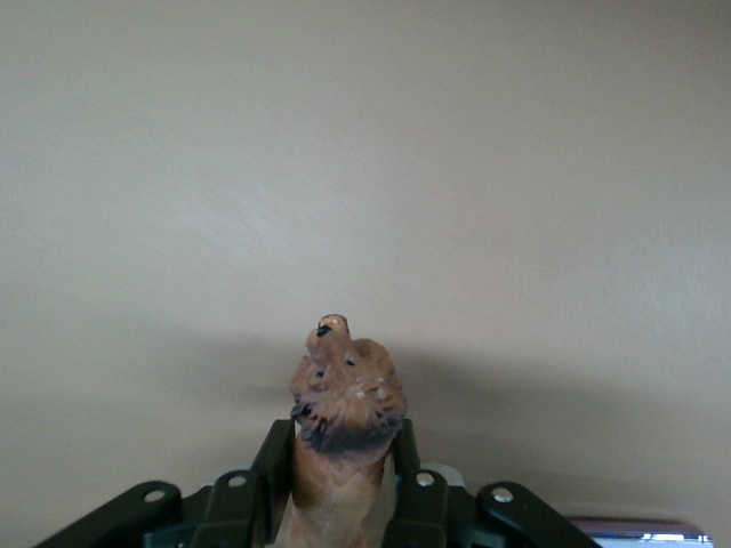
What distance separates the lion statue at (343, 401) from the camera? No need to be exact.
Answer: 12 centimeters
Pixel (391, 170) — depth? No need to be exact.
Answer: 23 centimeters
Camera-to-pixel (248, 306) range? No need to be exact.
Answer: 23 centimeters
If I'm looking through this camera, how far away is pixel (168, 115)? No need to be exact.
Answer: 23 centimeters
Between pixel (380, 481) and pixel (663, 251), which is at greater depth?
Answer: Pixel (663, 251)
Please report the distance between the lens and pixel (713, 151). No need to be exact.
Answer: 25 centimeters
